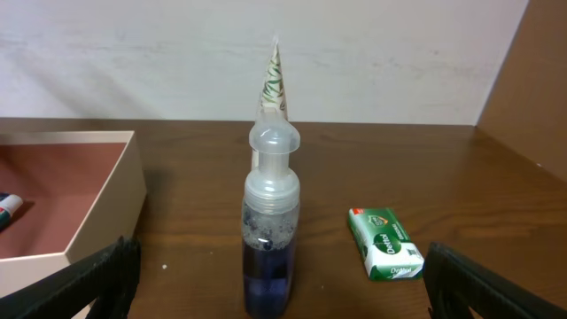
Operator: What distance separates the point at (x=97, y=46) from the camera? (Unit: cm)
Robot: 50.7cm or so.
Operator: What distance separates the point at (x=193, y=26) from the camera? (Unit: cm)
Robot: 50.6cm or so.
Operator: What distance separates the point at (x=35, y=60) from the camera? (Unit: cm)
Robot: 51.0cm or so.
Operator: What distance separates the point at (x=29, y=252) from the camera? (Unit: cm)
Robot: 29.1cm or so.
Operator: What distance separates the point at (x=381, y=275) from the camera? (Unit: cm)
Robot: 28.0cm or so.
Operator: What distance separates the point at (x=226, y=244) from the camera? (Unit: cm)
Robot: 31.9cm or so.
